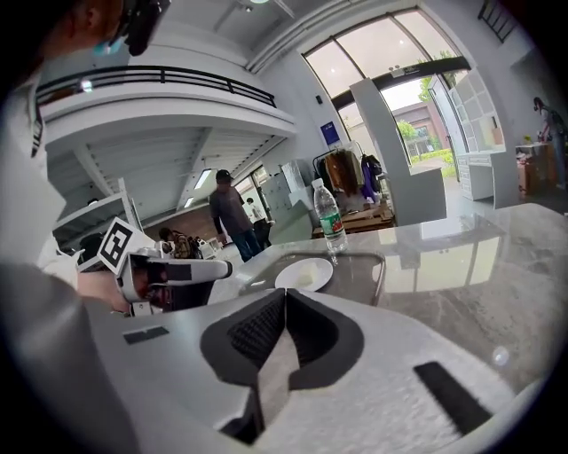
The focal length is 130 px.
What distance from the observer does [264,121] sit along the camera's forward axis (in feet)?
7.049

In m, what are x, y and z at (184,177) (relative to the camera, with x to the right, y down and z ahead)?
(-2.814, -1.210, 3.073)

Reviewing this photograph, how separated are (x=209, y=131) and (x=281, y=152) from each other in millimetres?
1970

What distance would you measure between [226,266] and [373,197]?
271.0cm

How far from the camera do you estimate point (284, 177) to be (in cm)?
312.7

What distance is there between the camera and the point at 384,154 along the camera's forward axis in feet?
3.698

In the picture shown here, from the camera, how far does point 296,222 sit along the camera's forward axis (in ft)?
10.288

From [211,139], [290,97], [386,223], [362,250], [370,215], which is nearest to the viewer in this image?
[362,250]

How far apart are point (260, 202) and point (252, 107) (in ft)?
10.001

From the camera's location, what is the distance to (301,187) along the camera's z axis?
9.556 ft

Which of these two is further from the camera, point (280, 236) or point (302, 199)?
point (280, 236)

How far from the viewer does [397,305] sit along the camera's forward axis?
15.7 cm

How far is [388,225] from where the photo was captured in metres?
1.564

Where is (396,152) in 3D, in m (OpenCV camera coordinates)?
(1.128, -0.704, 1.049)

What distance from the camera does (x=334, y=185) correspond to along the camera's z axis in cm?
234.8

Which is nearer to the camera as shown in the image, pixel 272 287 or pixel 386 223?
pixel 272 287

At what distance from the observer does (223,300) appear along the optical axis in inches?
14.20

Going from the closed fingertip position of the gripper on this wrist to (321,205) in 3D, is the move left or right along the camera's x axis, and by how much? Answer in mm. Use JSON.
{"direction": "right", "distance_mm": 110}

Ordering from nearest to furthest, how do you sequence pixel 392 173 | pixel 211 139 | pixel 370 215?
pixel 392 173, pixel 370 215, pixel 211 139

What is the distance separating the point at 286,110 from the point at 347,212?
9.562 feet

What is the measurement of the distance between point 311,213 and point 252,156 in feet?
8.534

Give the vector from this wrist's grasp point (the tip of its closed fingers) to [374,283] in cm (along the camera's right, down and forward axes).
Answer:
(18.0, 6.9, 11.5)

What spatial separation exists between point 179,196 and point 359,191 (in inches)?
209.06

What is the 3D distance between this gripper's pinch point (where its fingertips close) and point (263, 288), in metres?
0.290

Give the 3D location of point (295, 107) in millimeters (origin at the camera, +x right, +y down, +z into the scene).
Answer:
(239, -2755, 2651)

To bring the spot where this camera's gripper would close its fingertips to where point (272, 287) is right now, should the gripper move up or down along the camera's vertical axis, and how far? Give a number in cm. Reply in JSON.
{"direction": "down", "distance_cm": 13.0}

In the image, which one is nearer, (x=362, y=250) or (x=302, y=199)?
(x=362, y=250)
